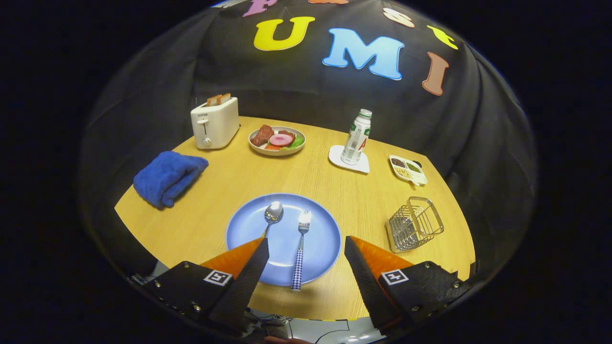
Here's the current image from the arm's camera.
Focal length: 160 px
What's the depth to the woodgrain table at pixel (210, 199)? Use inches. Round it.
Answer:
12 inches.
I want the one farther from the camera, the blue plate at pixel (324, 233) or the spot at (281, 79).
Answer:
The spot at (281, 79).
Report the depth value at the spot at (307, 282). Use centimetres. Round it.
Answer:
19 centimetres.
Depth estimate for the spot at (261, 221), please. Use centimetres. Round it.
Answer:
28 centimetres.
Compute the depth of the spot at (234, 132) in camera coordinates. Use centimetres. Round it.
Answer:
51 centimetres.
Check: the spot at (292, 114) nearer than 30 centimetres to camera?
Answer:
No.
